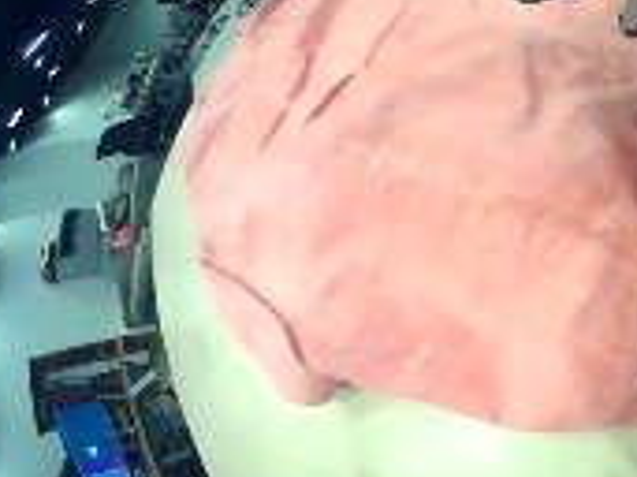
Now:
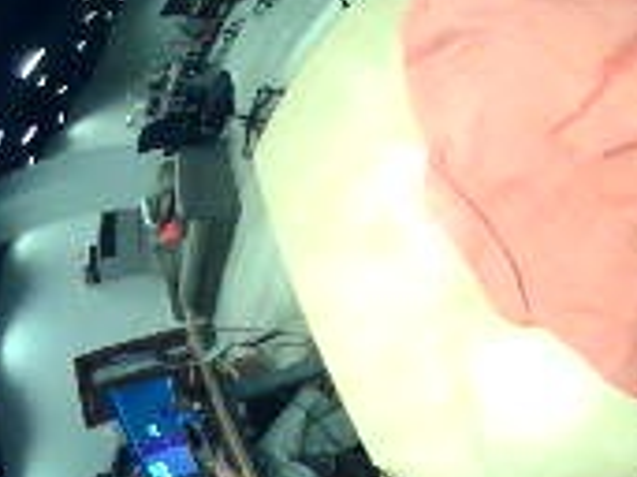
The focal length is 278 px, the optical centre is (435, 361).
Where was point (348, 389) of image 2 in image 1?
[209, 473]
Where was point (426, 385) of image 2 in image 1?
out of view
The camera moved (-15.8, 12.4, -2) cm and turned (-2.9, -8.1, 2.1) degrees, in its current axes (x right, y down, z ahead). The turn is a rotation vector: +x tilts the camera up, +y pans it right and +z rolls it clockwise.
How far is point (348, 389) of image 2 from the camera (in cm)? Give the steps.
In image 1: (209, 473)
Lens distortion: too large to triangulate
Depth by eye ≈ 41.0 cm
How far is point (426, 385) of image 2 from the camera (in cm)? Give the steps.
In image 1: out of view, so can't triangulate
Depth by eye ≈ 31.8 cm
